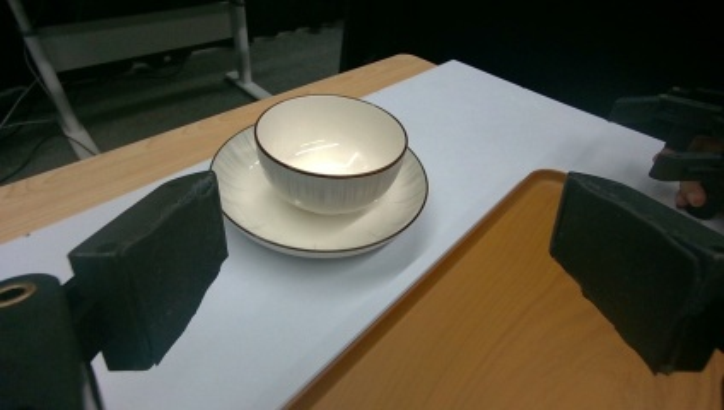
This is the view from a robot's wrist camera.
[INFO] the bowl @ column 330, row 139 width (centimeters): 11.2
[INFO] the bowl @ column 330, row 139 depth value (centimeters): 34.6
